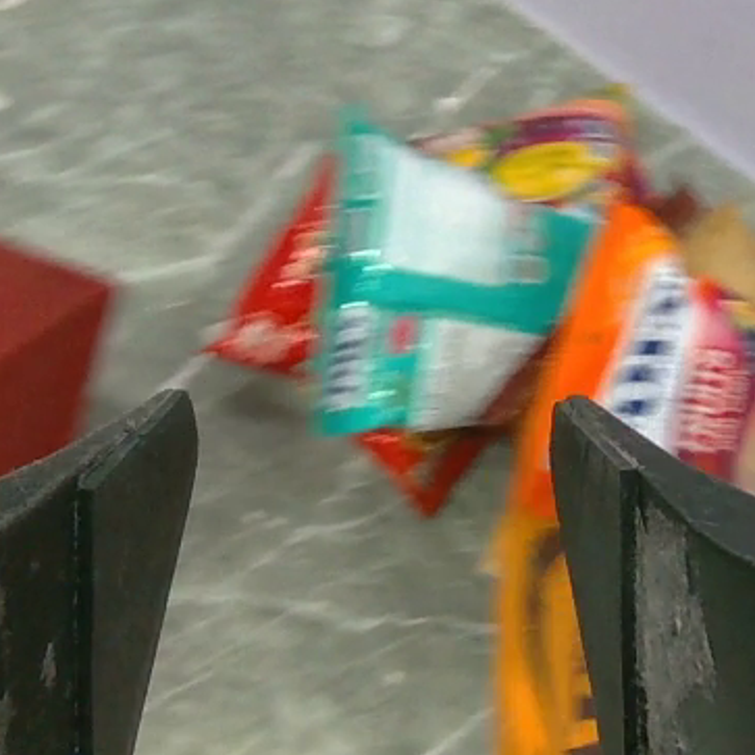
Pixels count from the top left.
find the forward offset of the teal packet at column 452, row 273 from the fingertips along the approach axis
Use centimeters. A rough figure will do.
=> Approx. 15cm.
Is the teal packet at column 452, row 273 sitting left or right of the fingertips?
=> Right, no doubt.
